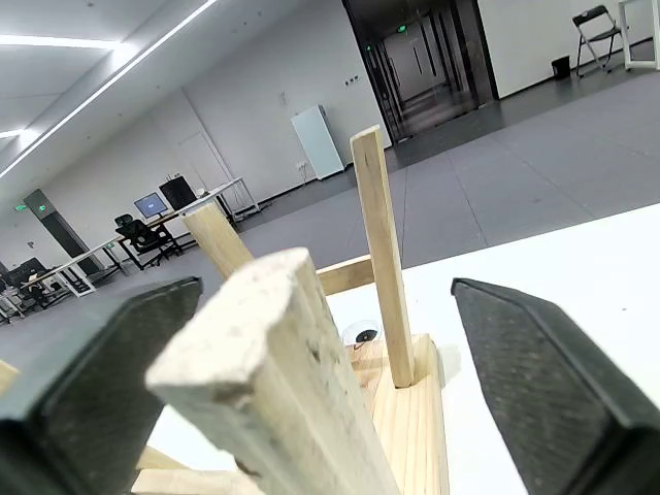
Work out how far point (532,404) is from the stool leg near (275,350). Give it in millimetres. roughly 55 mm
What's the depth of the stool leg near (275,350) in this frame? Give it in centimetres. 5.4 cm or so.
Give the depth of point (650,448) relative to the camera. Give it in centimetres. 4.3 cm or so.
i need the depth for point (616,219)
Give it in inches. Depth: 14.8 in.
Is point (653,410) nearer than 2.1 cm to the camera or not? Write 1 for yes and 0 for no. 0
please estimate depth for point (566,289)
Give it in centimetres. 31.9 cm, roughly.
